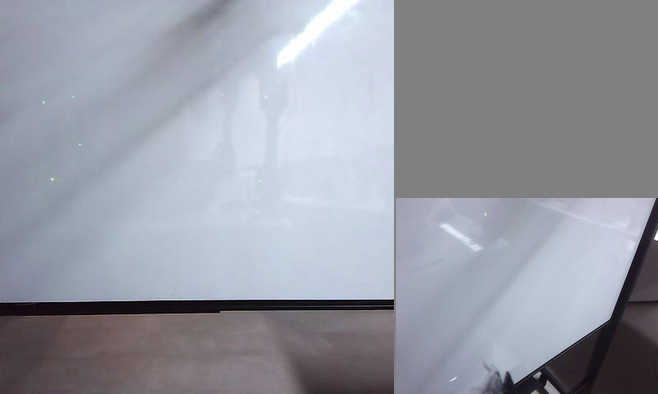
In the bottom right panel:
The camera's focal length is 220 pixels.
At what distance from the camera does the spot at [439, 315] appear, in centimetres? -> approx. 29.1 cm
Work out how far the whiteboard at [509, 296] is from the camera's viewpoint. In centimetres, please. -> approx. 35.6 cm
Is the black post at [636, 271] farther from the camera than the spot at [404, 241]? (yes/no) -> yes
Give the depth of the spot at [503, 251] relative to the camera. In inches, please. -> approx. 12.0 in
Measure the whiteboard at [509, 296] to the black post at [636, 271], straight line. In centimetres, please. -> approx. 40.1 cm
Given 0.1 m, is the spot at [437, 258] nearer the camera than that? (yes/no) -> no
